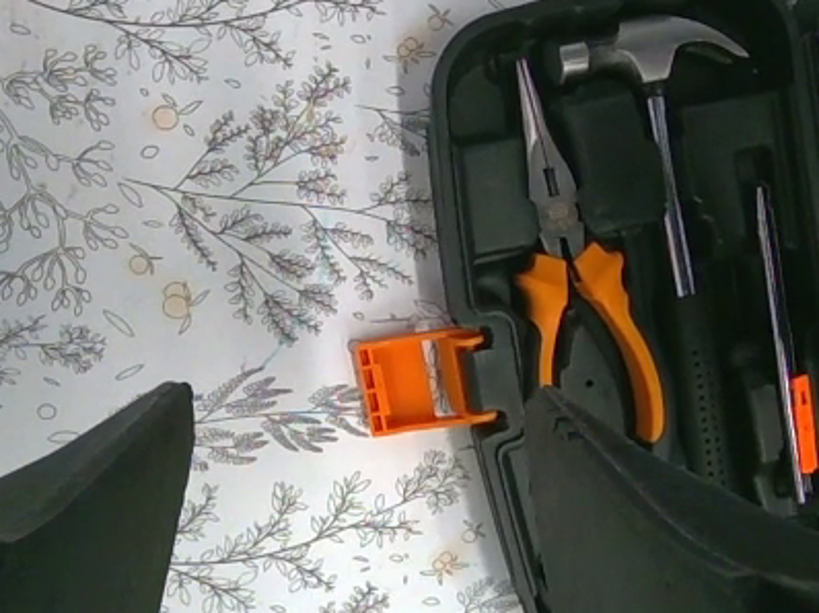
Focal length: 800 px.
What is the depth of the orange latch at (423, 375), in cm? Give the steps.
Real size ~ 3.5 cm
Edge pixels: (417, 334), (432, 426)
Apparent size = sqrt((432 - 417)**2 + (426 - 334)**2) = 93 px
Distance from the camera = focal length * real size / apparent size = 800 * 3.5 / 93 = 30.1 cm
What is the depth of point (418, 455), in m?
0.315
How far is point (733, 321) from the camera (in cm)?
31.1
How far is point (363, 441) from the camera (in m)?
0.311
